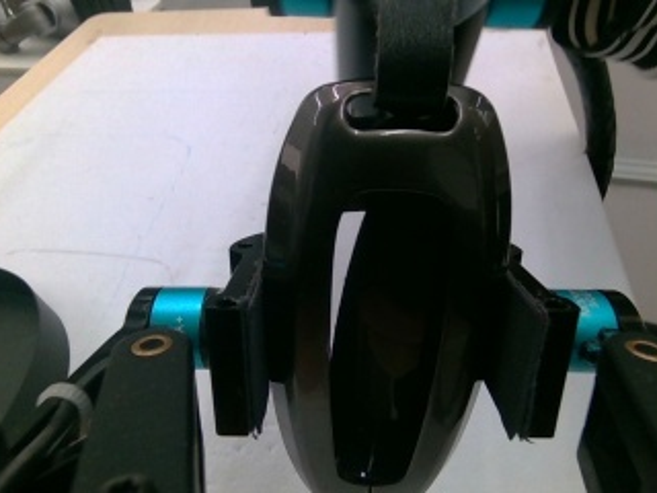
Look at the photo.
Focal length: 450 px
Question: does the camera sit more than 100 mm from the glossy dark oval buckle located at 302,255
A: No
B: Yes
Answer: A

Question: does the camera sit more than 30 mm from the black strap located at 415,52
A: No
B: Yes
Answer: B

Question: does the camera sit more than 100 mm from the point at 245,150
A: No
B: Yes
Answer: B

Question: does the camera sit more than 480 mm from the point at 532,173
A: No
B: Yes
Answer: A

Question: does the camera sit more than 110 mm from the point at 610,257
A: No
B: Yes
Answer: B

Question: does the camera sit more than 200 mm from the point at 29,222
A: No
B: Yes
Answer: B

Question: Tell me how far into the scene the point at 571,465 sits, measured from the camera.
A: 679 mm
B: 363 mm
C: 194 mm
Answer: C

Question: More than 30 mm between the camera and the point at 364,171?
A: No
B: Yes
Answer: B

